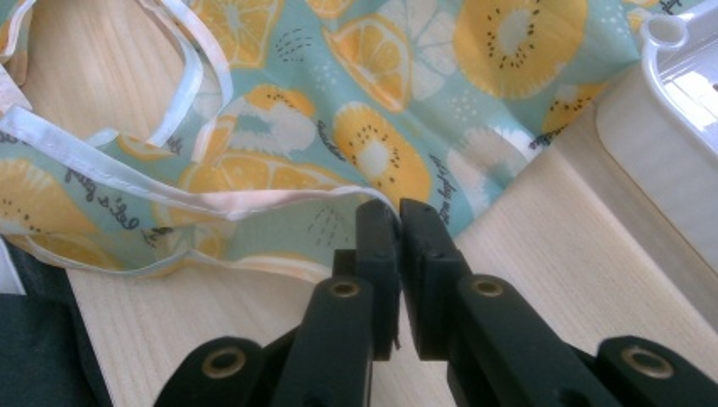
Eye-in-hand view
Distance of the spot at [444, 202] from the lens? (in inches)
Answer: 5.0 inches
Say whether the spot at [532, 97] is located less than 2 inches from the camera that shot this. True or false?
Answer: false
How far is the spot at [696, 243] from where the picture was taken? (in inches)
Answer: 5.5 inches
